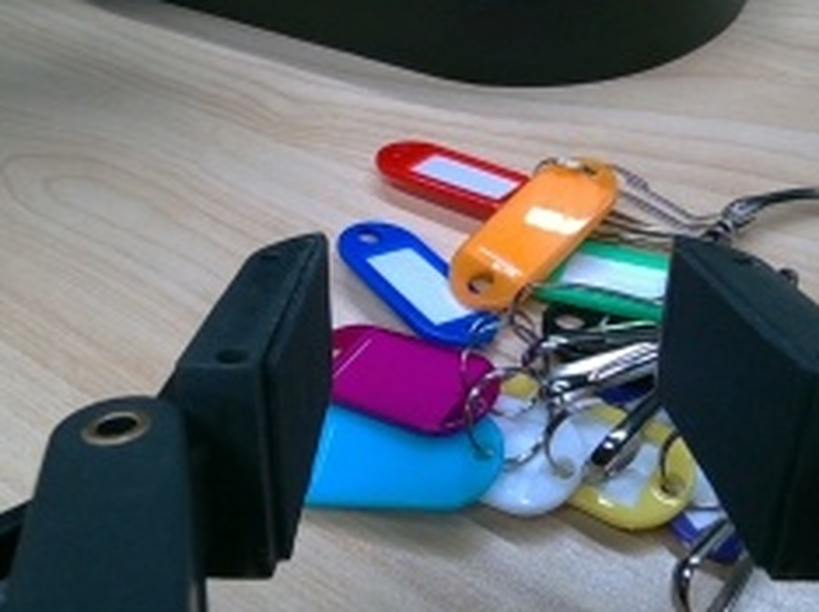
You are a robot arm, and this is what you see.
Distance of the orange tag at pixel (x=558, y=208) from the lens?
approximately 17.5 centimeters

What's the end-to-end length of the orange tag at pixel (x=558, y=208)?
approximately 4.8 centimeters

